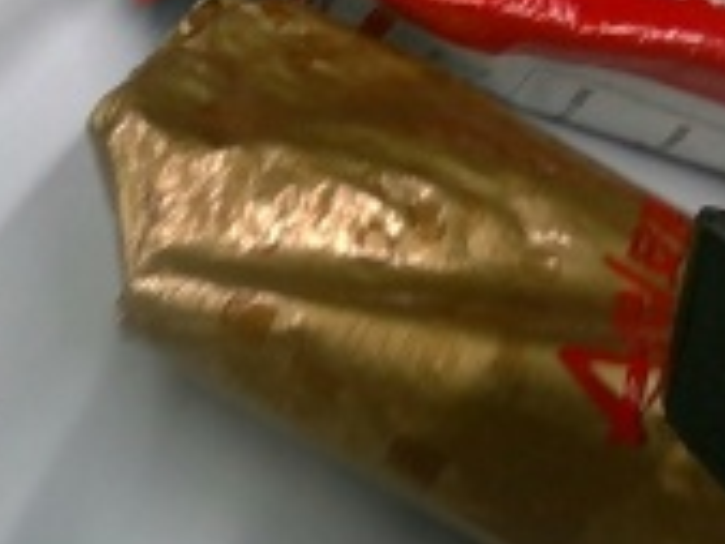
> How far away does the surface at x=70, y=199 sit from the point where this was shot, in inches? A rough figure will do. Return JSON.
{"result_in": 6}
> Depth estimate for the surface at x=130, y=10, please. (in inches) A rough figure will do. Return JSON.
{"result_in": 7}
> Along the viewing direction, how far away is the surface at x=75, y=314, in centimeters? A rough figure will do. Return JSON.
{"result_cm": 14}
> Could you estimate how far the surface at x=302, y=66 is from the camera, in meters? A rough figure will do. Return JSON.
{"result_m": 0.14}
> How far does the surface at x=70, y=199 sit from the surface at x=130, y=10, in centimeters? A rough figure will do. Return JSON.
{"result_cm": 5}
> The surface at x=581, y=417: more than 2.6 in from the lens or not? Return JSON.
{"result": true}
